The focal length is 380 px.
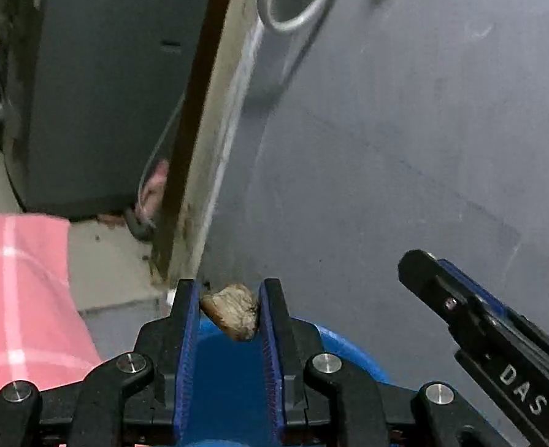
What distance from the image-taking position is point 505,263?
0.52m

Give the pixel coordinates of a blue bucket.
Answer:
(352,349)

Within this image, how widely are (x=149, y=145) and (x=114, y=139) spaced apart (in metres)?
0.13

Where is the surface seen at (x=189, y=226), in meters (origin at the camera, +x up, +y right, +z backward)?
(-0.009, -0.211, -0.928)

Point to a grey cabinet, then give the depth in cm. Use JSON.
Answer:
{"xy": [107, 76], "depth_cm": 89.8}

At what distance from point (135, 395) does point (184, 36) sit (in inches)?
44.42

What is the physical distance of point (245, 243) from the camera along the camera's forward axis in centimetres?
97.2

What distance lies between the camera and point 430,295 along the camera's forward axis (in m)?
0.16

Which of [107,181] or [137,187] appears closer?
[107,181]

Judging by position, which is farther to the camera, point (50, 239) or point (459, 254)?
point (459, 254)

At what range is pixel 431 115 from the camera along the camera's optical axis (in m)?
0.58

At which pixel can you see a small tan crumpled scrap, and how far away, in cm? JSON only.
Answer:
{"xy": [230, 310], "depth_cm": 11.3}

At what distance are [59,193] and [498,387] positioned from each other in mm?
1146

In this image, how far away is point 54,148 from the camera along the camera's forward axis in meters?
0.90

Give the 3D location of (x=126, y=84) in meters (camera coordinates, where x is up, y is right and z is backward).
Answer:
(0.392, -0.414, -0.953)

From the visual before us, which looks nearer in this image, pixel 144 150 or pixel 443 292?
pixel 443 292

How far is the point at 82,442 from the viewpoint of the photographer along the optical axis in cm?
5.1

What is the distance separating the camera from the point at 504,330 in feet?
0.36

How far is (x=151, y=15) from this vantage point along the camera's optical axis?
89.2 centimetres

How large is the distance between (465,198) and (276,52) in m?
0.50
